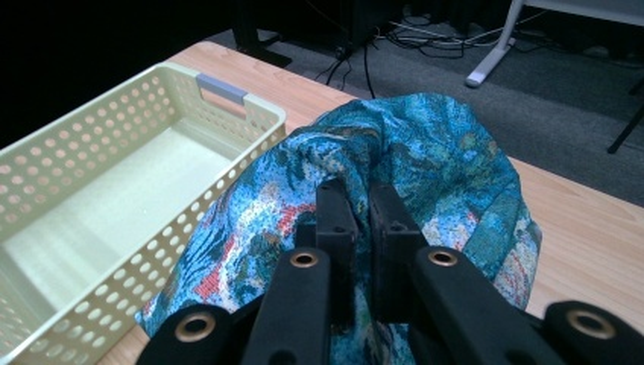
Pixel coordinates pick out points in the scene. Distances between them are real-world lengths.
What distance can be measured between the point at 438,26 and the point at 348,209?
2.215m

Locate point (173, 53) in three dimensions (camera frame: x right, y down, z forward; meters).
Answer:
(-0.732, -0.636, 1.630)

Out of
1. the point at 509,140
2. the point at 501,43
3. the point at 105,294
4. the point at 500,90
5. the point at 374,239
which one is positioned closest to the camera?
the point at 374,239

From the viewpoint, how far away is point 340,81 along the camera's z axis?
166.5 centimetres

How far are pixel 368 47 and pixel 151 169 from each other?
66.43 inches

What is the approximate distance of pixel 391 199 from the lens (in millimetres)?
91

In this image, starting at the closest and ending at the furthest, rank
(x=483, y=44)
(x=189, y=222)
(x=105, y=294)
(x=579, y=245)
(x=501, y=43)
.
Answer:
(x=105, y=294), (x=189, y=222), (x=579, y=245), (x=501, y=43), (x=483, y=44)

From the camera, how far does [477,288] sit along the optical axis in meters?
0.059

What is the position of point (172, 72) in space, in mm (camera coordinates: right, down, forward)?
(-186, -138, 411)

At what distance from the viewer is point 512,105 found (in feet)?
4.809

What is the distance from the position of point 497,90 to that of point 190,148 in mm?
1542

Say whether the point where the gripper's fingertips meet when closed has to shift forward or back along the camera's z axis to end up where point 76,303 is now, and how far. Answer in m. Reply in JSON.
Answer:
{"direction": "forward", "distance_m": 0.112}

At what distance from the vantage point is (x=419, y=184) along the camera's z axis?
0.131 meters

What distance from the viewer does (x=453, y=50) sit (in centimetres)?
178.9

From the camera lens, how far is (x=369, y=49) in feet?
6.040

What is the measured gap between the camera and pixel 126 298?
0.264 m

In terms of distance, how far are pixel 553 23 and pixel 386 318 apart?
2238 mm

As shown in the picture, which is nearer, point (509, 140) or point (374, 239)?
point (374, 239)

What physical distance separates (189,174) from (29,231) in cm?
17.4

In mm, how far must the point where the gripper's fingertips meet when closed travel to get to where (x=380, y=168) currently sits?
26

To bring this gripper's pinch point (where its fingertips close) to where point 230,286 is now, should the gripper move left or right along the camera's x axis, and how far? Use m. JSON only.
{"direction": "left", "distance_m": 0.035}

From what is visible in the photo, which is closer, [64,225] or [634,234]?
[634,234]

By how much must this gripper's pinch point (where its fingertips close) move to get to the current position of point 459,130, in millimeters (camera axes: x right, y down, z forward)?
(58, -32, 48)

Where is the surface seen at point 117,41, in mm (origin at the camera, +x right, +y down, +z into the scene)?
(-867, -598, 1394)

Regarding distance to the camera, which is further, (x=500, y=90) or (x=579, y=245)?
(x=500, y=90)

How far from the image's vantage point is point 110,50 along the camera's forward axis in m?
1.384

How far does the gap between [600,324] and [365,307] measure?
4.4 cm
